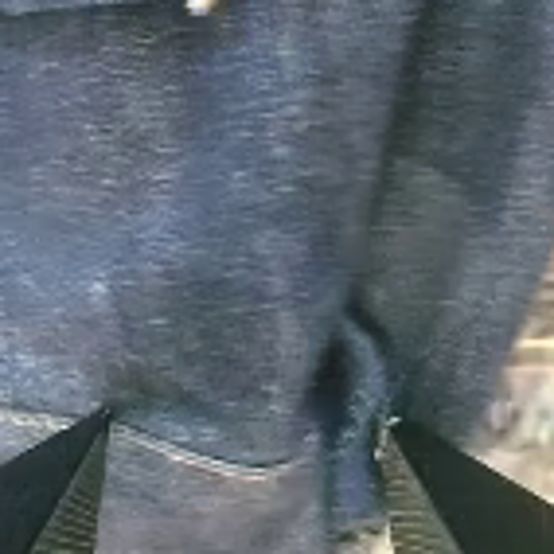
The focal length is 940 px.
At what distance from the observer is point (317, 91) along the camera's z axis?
0.120m

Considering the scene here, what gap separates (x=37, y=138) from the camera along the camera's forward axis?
14.2 cm

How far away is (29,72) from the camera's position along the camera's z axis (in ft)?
0.451

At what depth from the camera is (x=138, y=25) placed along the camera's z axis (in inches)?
4.93

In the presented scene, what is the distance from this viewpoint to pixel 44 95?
0.138 meters
